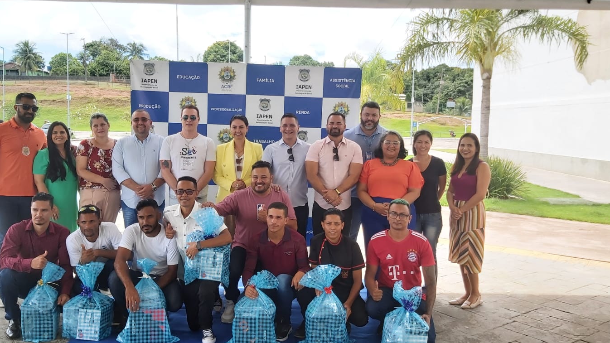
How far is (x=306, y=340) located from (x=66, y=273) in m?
1.94

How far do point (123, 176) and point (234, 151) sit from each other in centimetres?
105

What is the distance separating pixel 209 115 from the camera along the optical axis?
5.20 metres

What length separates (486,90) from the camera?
11.5 m

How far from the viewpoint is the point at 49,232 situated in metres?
3.60

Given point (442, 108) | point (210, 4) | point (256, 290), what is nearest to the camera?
point (256, 290)

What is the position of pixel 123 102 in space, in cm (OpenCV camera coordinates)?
(-1807, -690, 4483)

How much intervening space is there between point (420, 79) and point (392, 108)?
3082cm

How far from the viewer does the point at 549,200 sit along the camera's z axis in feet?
37.7

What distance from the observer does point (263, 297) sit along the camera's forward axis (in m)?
3.38

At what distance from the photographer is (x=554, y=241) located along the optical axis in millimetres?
7387

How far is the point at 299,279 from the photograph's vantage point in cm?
351

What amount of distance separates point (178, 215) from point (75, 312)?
1035 mm

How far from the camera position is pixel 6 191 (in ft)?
13.1

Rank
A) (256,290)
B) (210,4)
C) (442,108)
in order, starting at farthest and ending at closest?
(442,108), (210,4), (256,290)

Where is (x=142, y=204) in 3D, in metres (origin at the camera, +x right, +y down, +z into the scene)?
(-1.27, 0.25, 3.54)

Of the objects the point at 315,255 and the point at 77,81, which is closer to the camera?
the point at 315,255

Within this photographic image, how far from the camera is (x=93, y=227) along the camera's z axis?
3.53 metres

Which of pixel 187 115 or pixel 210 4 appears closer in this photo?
pixel 187 115

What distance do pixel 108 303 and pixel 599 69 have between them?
51.4 ft

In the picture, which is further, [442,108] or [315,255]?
[442,108]

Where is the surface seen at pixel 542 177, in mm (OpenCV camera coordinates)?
(7686, 200, 15361)

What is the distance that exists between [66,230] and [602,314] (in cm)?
473
